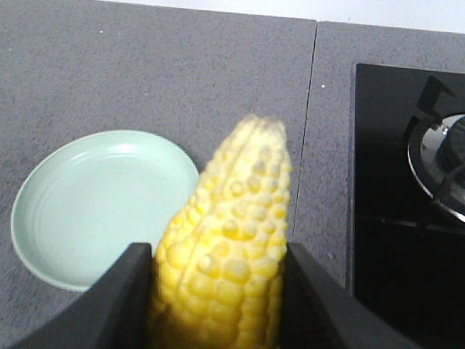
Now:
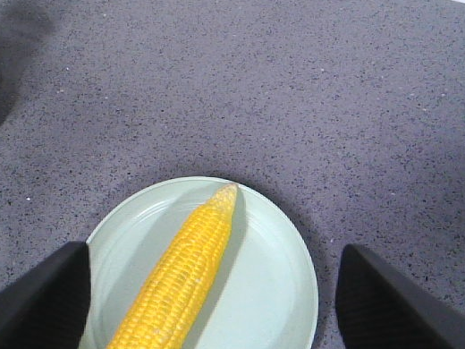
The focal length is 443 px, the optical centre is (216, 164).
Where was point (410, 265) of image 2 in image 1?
hidden
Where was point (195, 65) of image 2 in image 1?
[91, 72]
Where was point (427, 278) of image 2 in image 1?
hidden
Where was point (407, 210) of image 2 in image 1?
hidden
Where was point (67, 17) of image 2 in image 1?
out of view
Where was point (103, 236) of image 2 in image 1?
[36, 182]
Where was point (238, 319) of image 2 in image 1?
[150, 215]
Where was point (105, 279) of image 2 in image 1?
[43, 211]
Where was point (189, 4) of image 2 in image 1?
[79, 35]
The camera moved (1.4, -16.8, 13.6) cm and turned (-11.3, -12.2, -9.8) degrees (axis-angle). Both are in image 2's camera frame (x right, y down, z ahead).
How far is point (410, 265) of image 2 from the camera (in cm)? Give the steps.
Match in image 1: hidden, so can't triangulate
Depth: about 36.7 cm
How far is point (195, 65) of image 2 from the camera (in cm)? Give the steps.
Match in image 1: (91, 72)
Lens distortion: small
Corrected for the turn = (91, 72) rotated by (11.3, 12.2, 9.8) degrees = (209, -32)
Disparity in y = -32 - 65 = -97 px
Pixels from centre = -32 - 164 = -196 px
Depth = (focal length * move down - pixels from centre * move ahead) / disparity = (443 * (-16.8) - (-196) * 13.6) / (-97) = (-7442.4 - (-2665.6)) / (-97) = -4776.8 / (-97) = 49.2 cm
